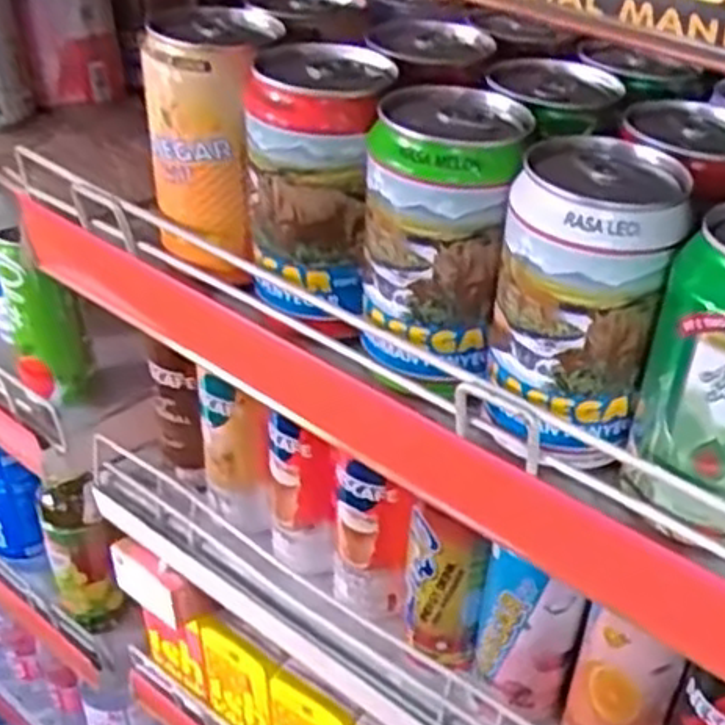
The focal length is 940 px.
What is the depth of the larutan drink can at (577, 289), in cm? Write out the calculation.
Endpoints: (622, 139), (539, 406)
Actual size ≈ 10.5 cm
Size in the image = √((622 − 539)² + (406 − 139)²) = 280 px
Distance = focal length × actual size / size in the image = 940 × 10.5 / 280 = 35.2 cm
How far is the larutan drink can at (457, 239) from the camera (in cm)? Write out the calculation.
Endpoints: (468, 87), (408, 378)
Actual size ≈ 12.1 cm
Size in the image = √((468 − 408)² + (378 − 87)²) = 297 px
Distance = focal length × actual size / size in the image = 940 × 12.1 / 297 = 38.3 cm
